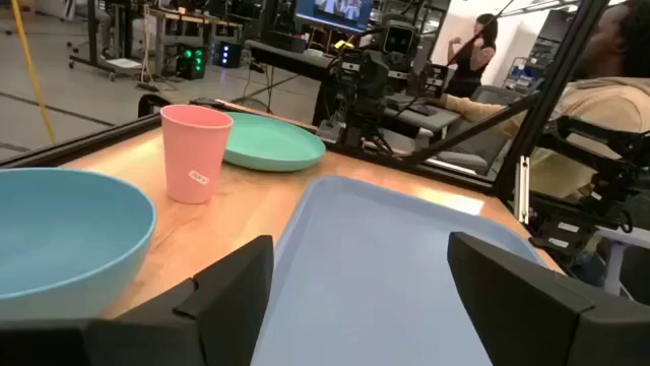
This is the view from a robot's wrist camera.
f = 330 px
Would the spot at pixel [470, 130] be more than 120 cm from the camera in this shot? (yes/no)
no
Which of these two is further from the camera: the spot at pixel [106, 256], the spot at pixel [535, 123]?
the spot at pixel [535, 123]
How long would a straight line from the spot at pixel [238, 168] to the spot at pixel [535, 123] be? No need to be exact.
60 cm
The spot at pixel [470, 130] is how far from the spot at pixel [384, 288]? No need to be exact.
49 cm
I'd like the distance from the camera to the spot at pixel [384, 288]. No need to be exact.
37 cm
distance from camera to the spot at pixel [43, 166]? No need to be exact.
40 cm
